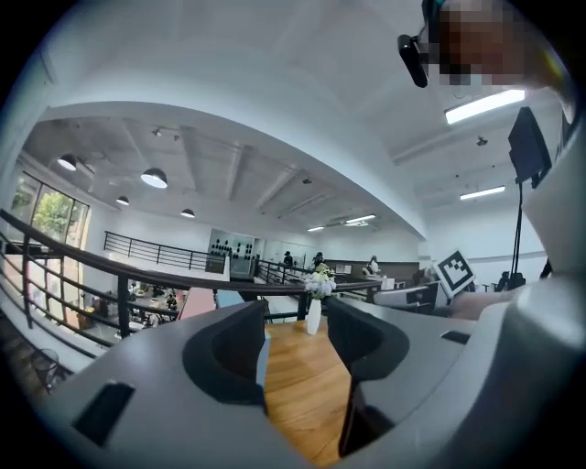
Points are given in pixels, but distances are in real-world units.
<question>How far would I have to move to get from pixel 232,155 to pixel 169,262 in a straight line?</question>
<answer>17.0 feet</answer>
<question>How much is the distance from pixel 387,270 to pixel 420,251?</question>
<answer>4.8 feet</answer>
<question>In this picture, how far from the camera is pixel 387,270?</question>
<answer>15.5 feet</answer>
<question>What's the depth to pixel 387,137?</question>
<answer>6.9 feet</answer>
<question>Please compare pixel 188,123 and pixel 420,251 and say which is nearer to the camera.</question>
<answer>pixel 188,123</answer>
